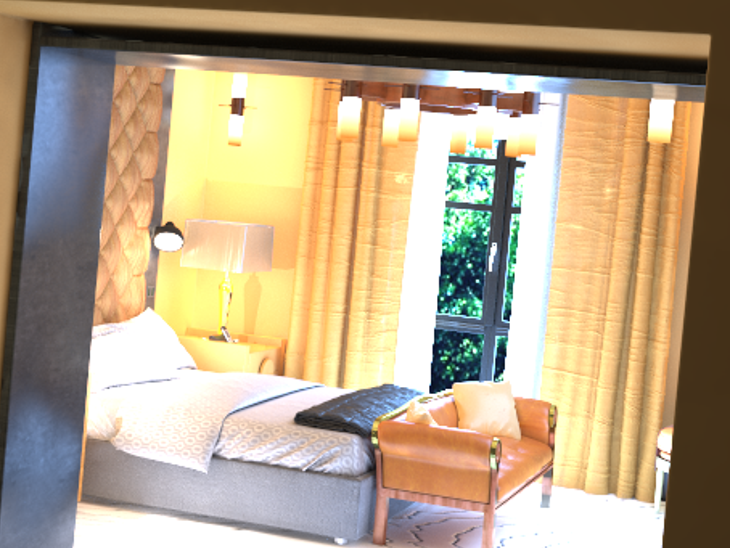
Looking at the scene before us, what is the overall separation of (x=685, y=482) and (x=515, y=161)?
5420mm

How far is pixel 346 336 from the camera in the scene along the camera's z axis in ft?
30.2

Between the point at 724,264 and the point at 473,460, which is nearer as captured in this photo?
the point at 724,264

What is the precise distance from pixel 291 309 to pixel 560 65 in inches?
175

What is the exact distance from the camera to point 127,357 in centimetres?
781

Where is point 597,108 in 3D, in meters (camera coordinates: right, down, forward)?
(1.42, -1.01, 8.66)

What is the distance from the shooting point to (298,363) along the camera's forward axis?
9292mm

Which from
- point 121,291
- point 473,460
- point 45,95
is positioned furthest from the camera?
point 121,291

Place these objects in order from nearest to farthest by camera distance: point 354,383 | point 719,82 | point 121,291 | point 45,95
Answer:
point 719,82 < point 45,95 < point 121,291 < point 354,383

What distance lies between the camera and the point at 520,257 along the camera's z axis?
29.2 ft

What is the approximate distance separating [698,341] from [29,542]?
9.33ft

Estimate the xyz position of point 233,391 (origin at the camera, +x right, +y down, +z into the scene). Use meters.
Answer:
(-0.68, 0.61, 7.44)

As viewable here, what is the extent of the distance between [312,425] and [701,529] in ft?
10.5

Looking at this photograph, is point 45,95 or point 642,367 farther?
point 642,367

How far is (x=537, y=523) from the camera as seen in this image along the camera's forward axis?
7705 mm

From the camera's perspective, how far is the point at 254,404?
294 inches

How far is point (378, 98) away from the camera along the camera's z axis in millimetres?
7106

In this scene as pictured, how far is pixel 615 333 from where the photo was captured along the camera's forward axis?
8.58m

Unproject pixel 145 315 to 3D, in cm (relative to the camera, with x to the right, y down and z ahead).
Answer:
(-132, 25, 860)

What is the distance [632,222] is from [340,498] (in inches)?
111

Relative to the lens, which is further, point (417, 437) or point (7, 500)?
point (417, 437)

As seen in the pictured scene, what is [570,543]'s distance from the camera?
23.9 ft

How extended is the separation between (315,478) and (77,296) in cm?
170
